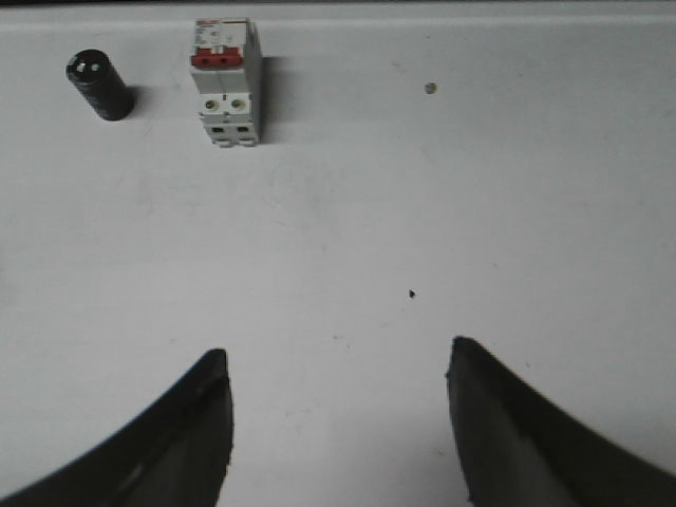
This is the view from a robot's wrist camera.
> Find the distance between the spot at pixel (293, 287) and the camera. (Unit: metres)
0.353 metres
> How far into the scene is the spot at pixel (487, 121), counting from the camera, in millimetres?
396 millimetres
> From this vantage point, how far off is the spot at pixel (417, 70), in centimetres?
41.3 centimetres
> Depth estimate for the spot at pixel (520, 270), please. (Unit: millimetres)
354 millimetres
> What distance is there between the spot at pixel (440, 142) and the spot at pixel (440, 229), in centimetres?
7.1 centimetres
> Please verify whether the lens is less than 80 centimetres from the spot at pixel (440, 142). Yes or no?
Yes
